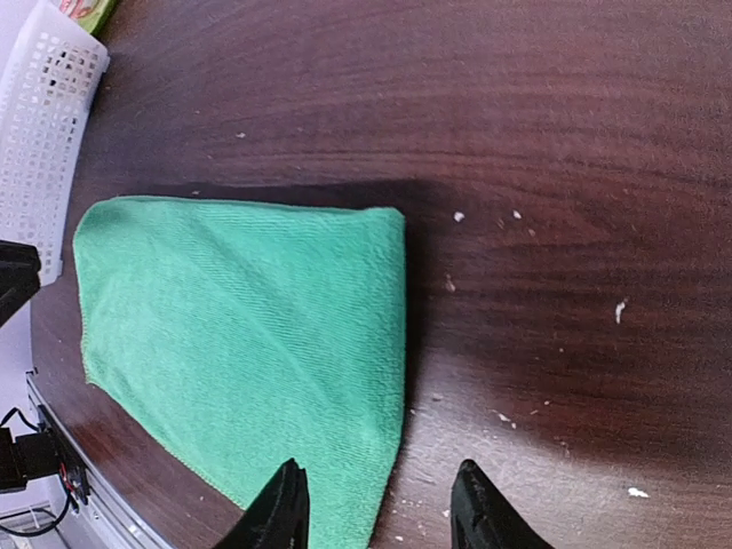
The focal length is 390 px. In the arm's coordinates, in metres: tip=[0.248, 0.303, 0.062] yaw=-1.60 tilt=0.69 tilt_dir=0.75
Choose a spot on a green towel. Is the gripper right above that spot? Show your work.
Green towel: pixel (245, 323)
Where the gripper would land: (448, 421)
Gap right in the image ≈ -0.090 m
Gap up in the image ≈ 0.037 m
Image right, in the arm's axes = (cos(yaw), sin(yaw)) = (cos(-1.60), sin(-1.60)) = (-0.029, -1.000)
Image up, in the arm's axes = (-sin(yaw), cos(yaw)) = (1.000, -0.029)
Move = gap right × image right + gap up × image up = -0.090 × (-0.029, -1.000) + 0.037 × (1.000, -0.029) = (0.040, 0.089) m
Goal = tip + move = (0.248, 0.303) + (0.040, 0.089) = (0.288, 0.392) m
Distance to move = √(0.040² + 0.089²) = 0.098 m
Lined up (within 0.02 m)? 0.098 ≥ 0.02, so no
